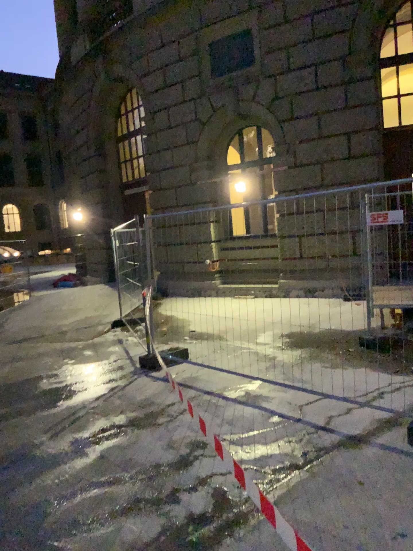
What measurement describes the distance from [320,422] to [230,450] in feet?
2.90

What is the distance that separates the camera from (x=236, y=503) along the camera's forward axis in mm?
2791

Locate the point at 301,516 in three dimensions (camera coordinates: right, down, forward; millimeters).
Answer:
(537, 1388, 2570)

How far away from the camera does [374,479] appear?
9.62 ft

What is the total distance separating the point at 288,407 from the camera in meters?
4.23

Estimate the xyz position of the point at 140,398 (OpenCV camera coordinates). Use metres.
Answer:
(-0.67, 1.32, 4.68)

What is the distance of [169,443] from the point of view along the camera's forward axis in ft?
12.0

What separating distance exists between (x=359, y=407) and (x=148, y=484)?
6.84 ft

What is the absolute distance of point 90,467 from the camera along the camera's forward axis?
3355 mm

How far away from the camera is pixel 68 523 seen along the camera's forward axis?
2703mm

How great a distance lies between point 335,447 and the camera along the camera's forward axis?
11.1 feet

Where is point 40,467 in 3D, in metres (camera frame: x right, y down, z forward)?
(-1.22, 1.46, 3.39)

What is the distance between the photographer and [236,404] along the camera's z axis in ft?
14.3

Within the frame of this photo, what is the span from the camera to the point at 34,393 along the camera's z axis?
497 cm

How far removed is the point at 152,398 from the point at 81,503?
70.6 inches
